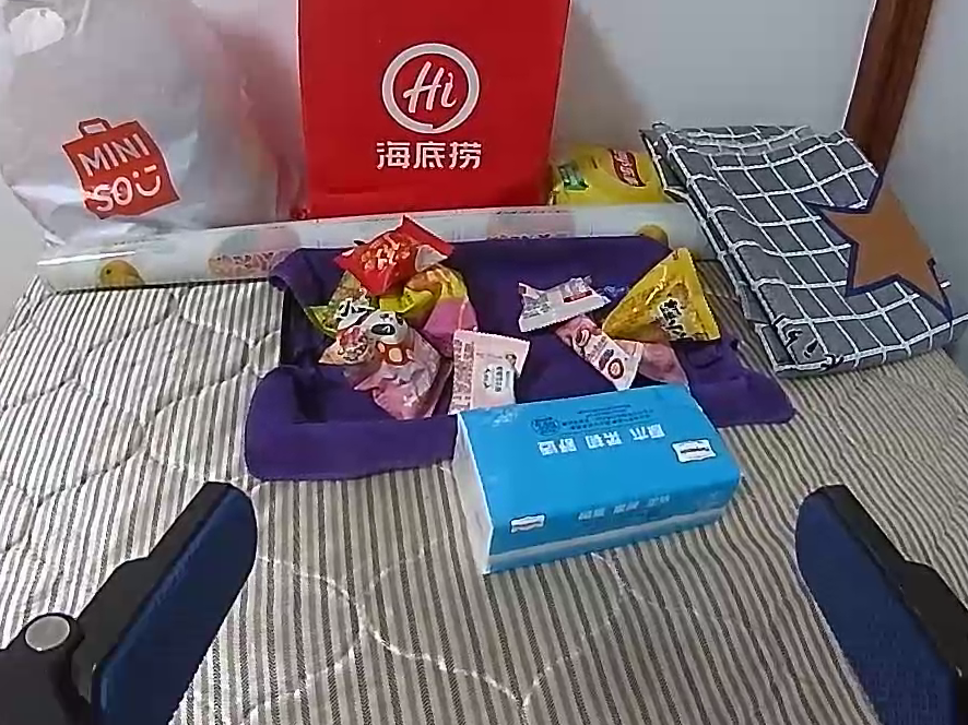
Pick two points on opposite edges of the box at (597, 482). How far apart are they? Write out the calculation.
Physical size ≈ 9.2 cm
Edge pixels: (581, 398), (610, 547)
Apparent size = √((610 − 581)² + (547 − 398)²) = 152 px
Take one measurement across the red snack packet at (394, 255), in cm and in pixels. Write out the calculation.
Physical size ≈ 6.5 cm
Edge pixels: (356, 277), (433, 234)
Apparent size = √((433 − 356)² + (277 − 234)²) = 88 px
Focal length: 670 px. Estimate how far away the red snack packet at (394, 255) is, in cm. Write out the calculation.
Depth = focal length × physical size ÷ apparent size = 670 × 6.5 ÷ 88 = 49.5 cm
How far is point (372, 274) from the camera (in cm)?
46.7
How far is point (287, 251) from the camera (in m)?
0.547
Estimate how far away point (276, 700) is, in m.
0.286
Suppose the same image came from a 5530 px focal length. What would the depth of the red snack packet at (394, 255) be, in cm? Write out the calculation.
Depth = focal length × physical size ÷ apparent size = 5530 × 6.5 ÷ 88 = 408.5 cm
